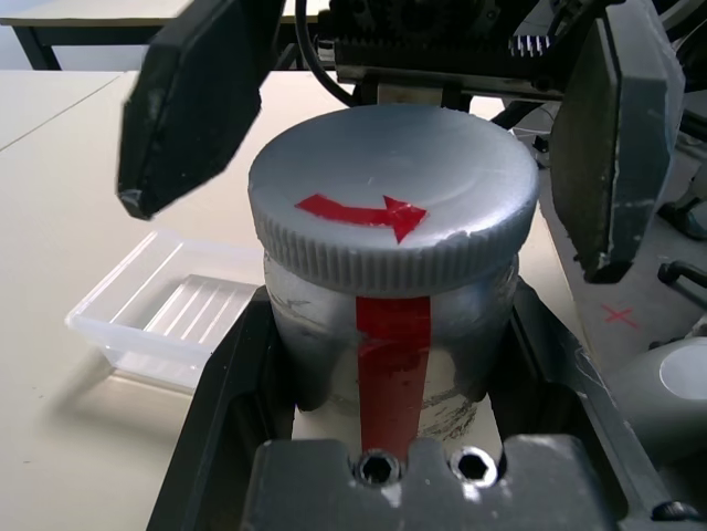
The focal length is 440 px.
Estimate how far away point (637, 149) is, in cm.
8.0
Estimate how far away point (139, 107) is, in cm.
8.0
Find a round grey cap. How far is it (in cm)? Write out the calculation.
Pixel: (379, 199)
Endpoints: (251, 201), (536, 201)
Size in the image = 536 - 251 = 285 px
Physical size ≈ 5.3 cm
Distance from the camera = focal length · physical size / size in the image = 440 · 5.3 / 285 = 8.2 cm
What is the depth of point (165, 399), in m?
0.241
